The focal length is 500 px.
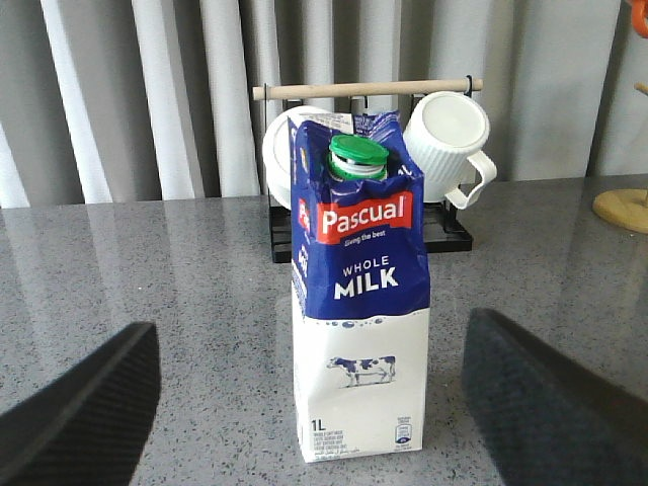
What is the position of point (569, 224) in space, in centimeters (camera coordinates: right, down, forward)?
(29.9, 0.2, 61.4)

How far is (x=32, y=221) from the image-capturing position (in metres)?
0.651

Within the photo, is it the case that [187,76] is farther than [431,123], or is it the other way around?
[187,76]

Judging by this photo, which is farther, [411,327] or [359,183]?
[411,327]

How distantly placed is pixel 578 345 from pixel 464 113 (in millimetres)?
233

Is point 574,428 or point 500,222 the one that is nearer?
point 574,428

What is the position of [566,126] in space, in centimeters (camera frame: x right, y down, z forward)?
(35.0, -14.0, 72.6)

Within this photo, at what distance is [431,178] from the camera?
50.9cm

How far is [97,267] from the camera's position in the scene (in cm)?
53.7

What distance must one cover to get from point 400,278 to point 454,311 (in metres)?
0.215

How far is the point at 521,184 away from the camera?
74.1 cm

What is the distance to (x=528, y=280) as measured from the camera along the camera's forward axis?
0.498m

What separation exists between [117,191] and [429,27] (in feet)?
1.583

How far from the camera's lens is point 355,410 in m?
0.290

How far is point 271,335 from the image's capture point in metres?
0.423

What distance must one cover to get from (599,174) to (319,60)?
0.465 meters

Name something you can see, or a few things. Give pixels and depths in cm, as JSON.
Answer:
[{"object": "carton", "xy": [359, 305], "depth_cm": 25.6}]

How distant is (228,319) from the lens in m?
0.445
